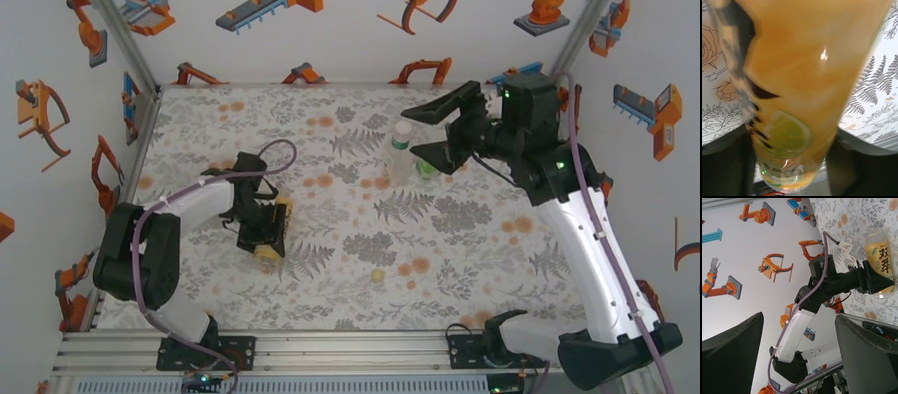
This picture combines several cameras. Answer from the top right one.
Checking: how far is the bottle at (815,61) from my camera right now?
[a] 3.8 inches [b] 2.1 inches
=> [b] 2.1 inches
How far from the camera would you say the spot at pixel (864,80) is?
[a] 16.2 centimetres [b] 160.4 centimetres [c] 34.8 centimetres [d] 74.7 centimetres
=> [a] 16.2 centimetres
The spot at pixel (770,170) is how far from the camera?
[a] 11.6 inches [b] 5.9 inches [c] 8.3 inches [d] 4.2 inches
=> [d] 4.2 inches
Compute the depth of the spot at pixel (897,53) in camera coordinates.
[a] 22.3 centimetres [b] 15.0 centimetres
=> [b] 15.0 centimetres
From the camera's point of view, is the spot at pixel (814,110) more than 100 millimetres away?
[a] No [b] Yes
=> [a] No
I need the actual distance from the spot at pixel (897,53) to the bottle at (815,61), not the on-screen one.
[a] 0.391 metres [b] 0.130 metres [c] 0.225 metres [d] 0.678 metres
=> [b] 0.130 metres
